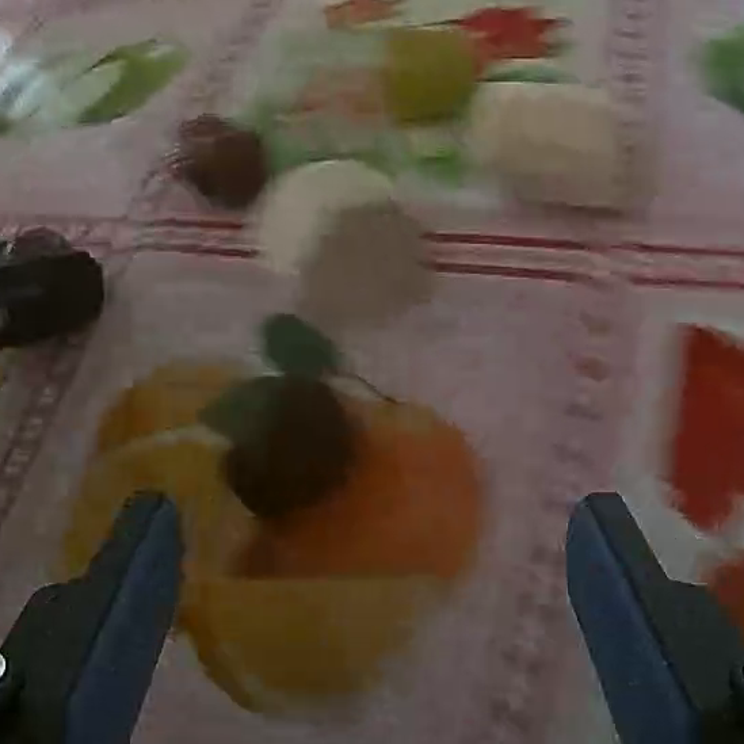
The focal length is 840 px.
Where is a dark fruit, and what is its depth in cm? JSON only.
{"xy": [292, 451], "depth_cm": 14.8}
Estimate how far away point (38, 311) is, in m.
0.172
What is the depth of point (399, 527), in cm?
14.4
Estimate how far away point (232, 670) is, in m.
0.136
